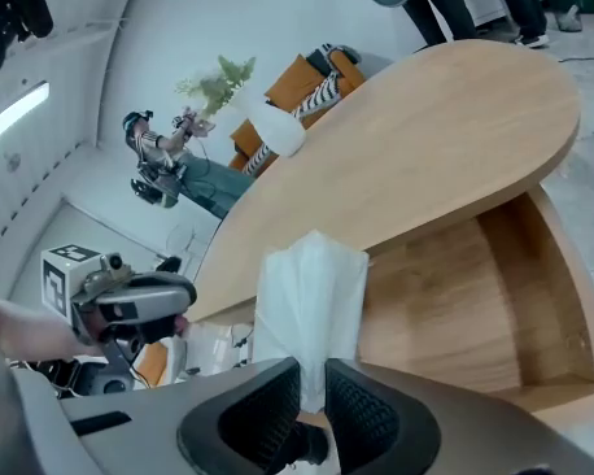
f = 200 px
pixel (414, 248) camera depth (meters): 0.230
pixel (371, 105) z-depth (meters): 0.308
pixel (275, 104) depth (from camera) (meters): 1.825
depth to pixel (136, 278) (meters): 0.199
